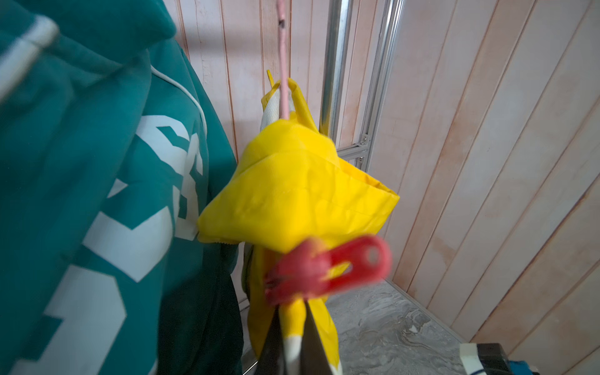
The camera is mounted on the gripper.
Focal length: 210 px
Q1. Would you say pixel (78, 49) is behind pixel (498, 294), depth-wise, from the camera's view?
A1. No

Q2. what is distance of pixel (512, 91) to the camera
A2. The depth is 16.4 inches.

Q3. What is the distance between the camera and pixel (433, 54)?
A3. 19.8 inches from the camera.

Q4. Pixel (509, 129) and pixel (468, 313): how much farther off is the second one?
A4. It's 5.9 inches deeper.

Q5. What distance separates pixel (498, 294) from pixel (433, 54)?
A5. Just about 22.5 inches.

Q6. From the camera, how far is pixel (367, 15)?
A6. Roughly 20.1 inches from the viewpoint.

Q7. need distance pixel (367, 15) to pixel (468, 313)
A7. About 30.9 inches apart.

Q8. What is the Euclidean distance between pixel (78, 49) and pixel (512, 91)?
A8. Roughly 24.9 inches.

